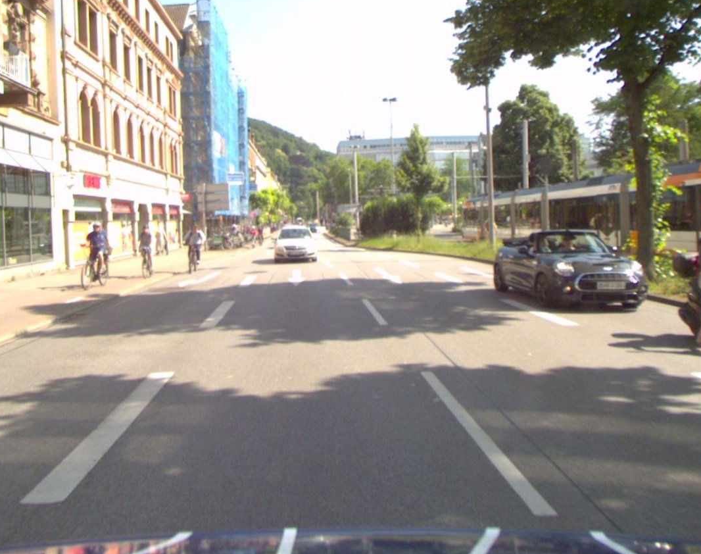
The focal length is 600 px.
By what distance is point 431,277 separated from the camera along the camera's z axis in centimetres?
1747

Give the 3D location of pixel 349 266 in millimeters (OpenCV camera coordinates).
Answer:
(-148, -384, 21191)

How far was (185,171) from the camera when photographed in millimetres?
43401

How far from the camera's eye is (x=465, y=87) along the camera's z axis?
46.8 feet

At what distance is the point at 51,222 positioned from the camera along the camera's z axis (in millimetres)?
19847

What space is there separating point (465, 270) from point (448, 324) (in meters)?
10.3

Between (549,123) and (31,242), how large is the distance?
175 feet

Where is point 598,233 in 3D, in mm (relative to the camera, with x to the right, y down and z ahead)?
(10151, -1872, 26131)

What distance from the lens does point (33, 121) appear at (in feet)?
61.5

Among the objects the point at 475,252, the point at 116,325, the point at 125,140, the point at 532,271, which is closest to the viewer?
the point at 116,325

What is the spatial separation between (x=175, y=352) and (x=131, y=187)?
80.2ft

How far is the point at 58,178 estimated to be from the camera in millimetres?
20209

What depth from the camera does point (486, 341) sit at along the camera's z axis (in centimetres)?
861

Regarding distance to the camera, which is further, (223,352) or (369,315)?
(369,315)

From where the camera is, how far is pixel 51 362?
774 cm

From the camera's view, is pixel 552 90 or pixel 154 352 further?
pixel 552 90

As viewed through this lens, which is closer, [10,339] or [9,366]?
[9,366]

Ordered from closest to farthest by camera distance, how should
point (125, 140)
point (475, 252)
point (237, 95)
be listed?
point (475, 252)
point (125, 140)
point (237, 95)

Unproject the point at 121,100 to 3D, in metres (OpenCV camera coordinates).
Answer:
(-11.54, -8.82, 28.40)

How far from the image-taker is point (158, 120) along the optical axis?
36007mm

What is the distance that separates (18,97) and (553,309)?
576 inches

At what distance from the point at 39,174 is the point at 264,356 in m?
14.2

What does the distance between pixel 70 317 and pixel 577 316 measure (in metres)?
9.43
